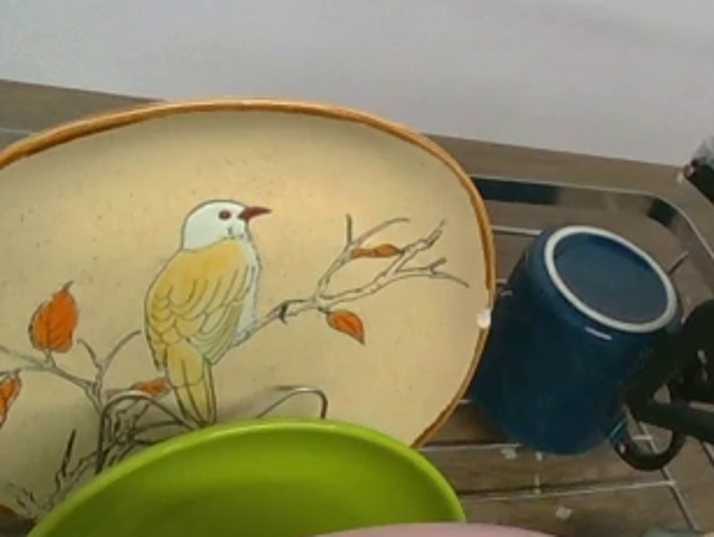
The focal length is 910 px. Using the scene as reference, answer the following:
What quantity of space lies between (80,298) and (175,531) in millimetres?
83

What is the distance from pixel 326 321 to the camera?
345 millimetres

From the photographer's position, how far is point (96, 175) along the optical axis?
27.7cm

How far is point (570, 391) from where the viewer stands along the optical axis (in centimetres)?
41.5

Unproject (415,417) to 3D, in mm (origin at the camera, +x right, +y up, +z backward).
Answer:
(24, -61, -371)

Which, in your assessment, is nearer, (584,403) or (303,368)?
(303,368)

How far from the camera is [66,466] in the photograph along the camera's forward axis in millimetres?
344

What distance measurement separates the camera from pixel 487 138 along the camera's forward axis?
0.699 metres

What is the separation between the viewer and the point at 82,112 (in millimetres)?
590

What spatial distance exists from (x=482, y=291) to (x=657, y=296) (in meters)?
0.125

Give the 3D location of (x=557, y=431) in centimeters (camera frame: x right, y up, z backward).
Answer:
(9.8, -8.0, -43.5)

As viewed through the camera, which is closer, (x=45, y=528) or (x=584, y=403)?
(x=45, y=528)

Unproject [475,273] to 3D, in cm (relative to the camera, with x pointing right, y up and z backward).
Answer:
(4.4, -0.2, -33.3)

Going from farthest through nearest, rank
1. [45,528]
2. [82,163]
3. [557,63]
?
1. [557,63]
2. [82,163]
3. [45,528]

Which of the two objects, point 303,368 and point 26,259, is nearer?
point 26,259

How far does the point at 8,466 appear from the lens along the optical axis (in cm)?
33.2

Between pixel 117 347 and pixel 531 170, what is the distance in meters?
0.434

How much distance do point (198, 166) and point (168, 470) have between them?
3.60 inches

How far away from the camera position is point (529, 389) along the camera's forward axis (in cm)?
42.7

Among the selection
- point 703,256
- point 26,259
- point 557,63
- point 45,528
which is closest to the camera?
point 45,528

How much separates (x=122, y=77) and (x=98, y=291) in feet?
1.064

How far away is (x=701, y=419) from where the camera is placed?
0.365m

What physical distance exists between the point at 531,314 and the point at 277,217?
5.96 inches
